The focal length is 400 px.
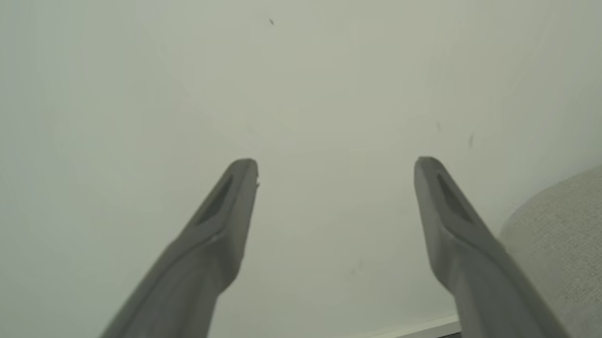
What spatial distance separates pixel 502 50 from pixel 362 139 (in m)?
0.203

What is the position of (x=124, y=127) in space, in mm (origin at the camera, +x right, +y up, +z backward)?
(-246, 59, -590)

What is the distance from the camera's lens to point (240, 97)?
53.6 centimetres

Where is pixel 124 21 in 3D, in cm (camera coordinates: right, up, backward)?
(-22.2, 18.9, -52.8)

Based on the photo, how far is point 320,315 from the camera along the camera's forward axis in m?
0.652

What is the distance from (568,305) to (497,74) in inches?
11.58

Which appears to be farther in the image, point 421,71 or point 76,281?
point 76,281

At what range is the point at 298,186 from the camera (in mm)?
569

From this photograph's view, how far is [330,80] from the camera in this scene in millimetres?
501

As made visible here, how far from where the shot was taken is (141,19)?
0.522 meters

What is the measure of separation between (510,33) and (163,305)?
0.486m

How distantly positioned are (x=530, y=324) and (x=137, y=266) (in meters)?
0.705

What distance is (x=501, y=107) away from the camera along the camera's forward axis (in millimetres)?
467

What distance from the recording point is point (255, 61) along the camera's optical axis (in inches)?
20.19

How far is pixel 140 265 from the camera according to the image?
0.682m

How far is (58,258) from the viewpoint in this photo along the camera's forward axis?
714 mm

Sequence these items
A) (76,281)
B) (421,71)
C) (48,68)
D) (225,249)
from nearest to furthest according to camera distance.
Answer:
(225,249) → (421,71) → (48,68) → (76,281)

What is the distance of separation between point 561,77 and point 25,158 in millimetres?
762

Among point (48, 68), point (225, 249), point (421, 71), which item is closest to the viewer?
point (225, 249)

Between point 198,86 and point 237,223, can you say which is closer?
point 237,223

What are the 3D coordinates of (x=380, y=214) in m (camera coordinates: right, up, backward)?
(0.114, -0.065, -0.560)

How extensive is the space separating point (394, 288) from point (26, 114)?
23.61 inches
